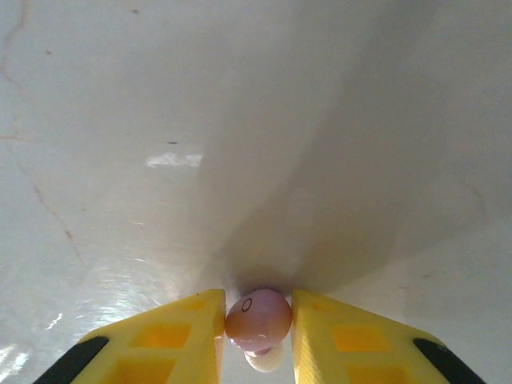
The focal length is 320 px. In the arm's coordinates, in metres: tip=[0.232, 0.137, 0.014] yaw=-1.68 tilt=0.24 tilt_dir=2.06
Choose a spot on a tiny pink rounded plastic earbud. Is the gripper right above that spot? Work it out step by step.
Tiny pink rounded plastic earbud: pixel (258, 318)
Where the gripper would land: (258, 304)
Gap right in the image ≈ 0.001 m
Gap up in the image ≈ 0.004 m
Image right, in the arm's axes = (cos(yaw), sin(yaw)) = (cos(-1.68), sin(-1.68)) = (-0.109, -0.994)
Image up, in the arm's axes = (-sin(yaw), cos(yaw)) = (0.994, -0.109)
Move = gap right · image right + gap up · image up = 0.001 · (-0.109, -0.994) + 0.004 · (0.994, -0.109) = (0.004, -0.001) m
New position = tip + move = (0.232, 0.137) + (0.004, -0.001) = (0.236, 0.136) m
Length of the move = √(0.004² + (-0.001)²) = 0.004 m
Lined up (within 0.02 m)? 0.004 < 0.02, so yes
